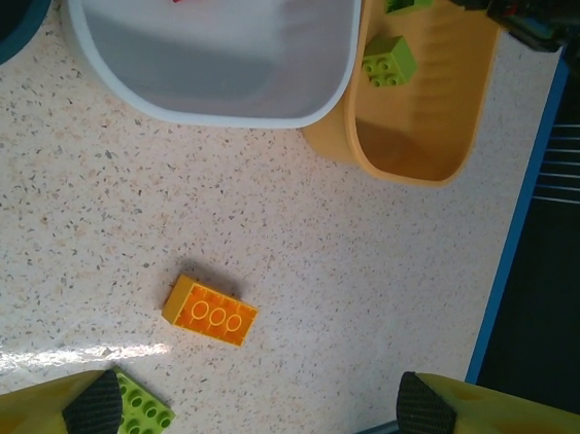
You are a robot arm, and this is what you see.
Supposing the image were spun a quarter turn four times, would the green lego at (x=389, y=63) lie to the left or right of the orange lego at (x=197, y=308)? right
After a horizontal flip of the image, would the orange lego at (x=197, y=308) sit on the right side of the green lego at (x=389, y=63)? yes
Measuring distance in pixels from the image's bottom edge, which of the green lego at (x=389, y=63) or the orange lego at (x=197, y=308) is farther? the green lego
